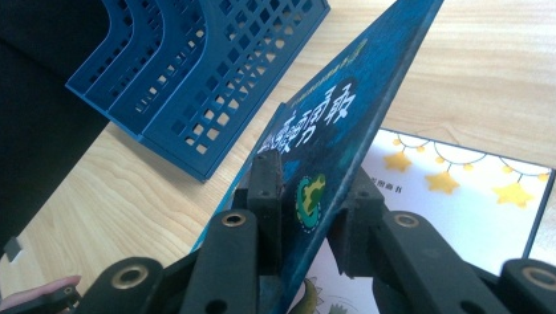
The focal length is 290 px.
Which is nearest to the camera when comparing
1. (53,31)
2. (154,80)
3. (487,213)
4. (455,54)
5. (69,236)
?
(487,213)

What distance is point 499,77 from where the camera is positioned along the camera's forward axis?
22.0 centimetres

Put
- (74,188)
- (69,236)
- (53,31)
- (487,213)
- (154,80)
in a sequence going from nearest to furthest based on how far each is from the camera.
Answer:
1. (487,213)
2. (154,80)
3. (69,236)
4. (74,188)
5. (53,31)

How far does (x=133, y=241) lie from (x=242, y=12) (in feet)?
0.87

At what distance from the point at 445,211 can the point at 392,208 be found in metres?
0.03

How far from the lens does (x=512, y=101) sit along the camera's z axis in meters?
0.21

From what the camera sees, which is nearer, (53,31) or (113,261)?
(113,261)

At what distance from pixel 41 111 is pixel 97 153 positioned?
739mm

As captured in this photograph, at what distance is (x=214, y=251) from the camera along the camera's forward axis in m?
0.06

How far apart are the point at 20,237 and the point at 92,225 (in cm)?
16.6

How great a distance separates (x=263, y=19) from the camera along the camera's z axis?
11.67 inches

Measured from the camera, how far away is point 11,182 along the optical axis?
0.94 meters

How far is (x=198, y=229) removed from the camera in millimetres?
281

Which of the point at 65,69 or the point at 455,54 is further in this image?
the point at 65,69

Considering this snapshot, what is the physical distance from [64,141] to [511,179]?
1.25 meters

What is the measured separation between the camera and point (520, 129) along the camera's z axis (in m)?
0.20

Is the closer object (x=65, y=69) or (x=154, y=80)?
(x=154, y=80)

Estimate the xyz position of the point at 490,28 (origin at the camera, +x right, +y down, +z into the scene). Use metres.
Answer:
(0.181, -0.110, 0.244)

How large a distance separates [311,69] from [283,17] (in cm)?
6.2

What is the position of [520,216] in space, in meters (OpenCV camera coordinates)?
(0.147, 0.036, 0.173)

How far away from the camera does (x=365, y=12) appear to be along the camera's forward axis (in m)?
0.33

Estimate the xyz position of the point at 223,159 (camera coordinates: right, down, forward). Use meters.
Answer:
(-0.059, 0.003, 0.312)

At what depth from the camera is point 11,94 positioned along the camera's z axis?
35.20 inches
